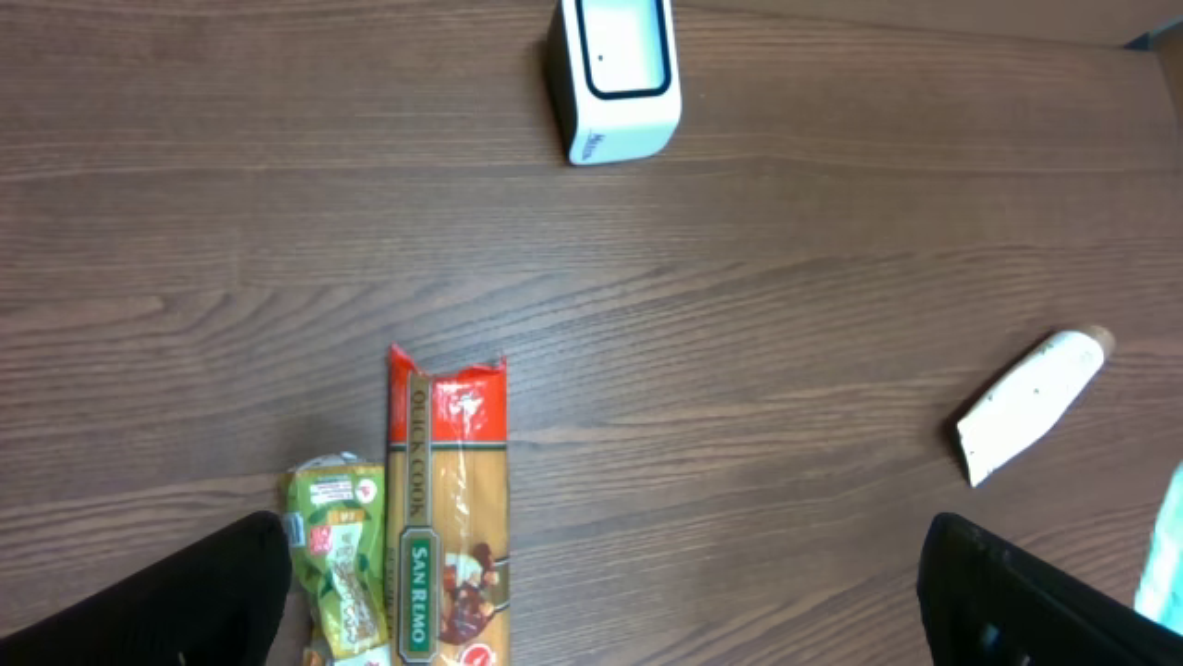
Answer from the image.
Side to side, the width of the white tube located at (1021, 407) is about 0.064 meters.
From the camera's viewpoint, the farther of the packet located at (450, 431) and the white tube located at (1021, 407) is the white tube.
